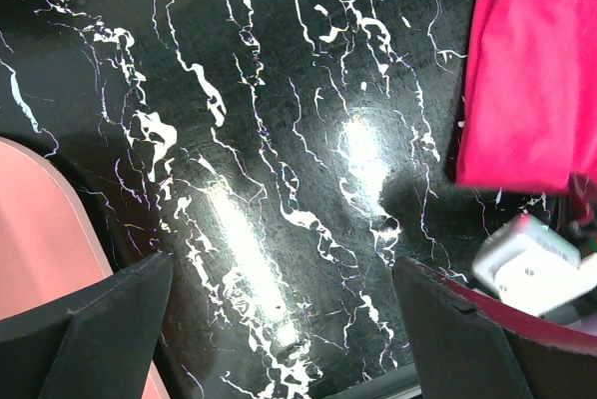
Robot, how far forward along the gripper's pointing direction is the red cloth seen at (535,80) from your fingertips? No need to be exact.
0.20 m ahead.
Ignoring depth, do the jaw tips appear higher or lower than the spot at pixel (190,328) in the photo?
The jaw tips are higher in the photo.
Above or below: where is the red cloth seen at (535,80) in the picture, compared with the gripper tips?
In the picture, the red cloth seen at (535,80) is above the gripper tips.
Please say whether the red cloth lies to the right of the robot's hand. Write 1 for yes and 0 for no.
1
